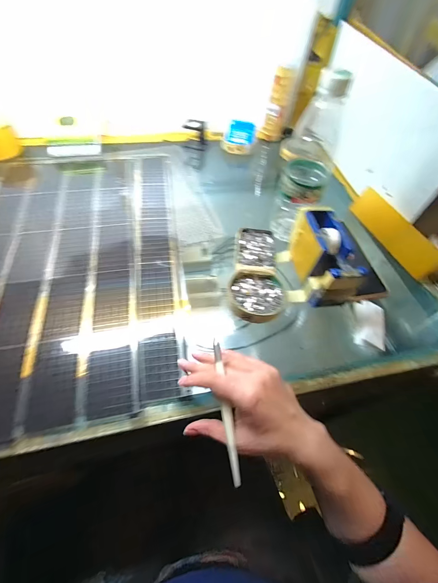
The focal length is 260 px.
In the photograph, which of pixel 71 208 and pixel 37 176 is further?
pixel 37 176

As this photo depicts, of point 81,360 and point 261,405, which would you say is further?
point 81,360

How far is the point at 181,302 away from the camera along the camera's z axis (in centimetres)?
36.9

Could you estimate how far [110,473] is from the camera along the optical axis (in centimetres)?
52.8

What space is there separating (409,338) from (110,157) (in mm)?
718

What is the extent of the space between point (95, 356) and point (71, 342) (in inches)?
1.42

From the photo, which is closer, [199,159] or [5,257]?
[5,257]

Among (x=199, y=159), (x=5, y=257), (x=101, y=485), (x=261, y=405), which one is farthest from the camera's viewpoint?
(x=199, y=159)

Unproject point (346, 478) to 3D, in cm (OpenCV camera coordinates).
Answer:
(12.6, 18.5, 26.2)

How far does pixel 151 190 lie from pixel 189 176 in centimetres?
9.1

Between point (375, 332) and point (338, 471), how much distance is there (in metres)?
0.188

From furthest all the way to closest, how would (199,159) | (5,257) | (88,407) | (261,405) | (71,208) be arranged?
(199,159) → (71,208) → (5,257) → (88,407) → (261,405)

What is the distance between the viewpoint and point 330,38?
569 millimetres

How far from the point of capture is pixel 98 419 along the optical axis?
282 millimetres

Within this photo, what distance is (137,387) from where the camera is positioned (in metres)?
0.299

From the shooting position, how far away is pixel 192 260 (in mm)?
618

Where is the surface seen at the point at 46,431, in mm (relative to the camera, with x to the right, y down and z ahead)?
(-179, 145, 274)

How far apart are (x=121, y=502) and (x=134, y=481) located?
0.038 metres

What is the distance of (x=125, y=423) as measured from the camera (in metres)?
0.284

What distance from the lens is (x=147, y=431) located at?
56.9 cm

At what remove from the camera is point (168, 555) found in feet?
1.550

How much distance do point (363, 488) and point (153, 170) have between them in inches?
23.92

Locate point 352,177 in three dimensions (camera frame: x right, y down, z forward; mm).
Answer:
(287, -246, 569)
